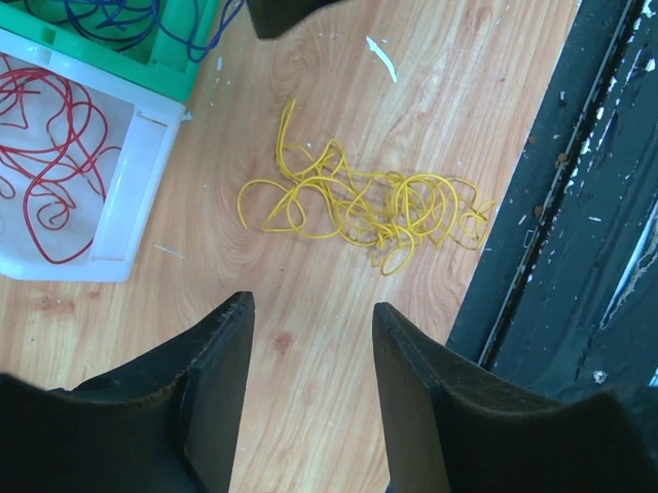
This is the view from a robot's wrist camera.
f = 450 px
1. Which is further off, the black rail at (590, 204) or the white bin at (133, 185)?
black rail
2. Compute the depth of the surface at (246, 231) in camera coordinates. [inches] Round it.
12
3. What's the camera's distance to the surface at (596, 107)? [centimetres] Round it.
31
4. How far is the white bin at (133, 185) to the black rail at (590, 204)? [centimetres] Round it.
31
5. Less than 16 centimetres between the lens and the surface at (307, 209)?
no
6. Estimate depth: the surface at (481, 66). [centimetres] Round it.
29
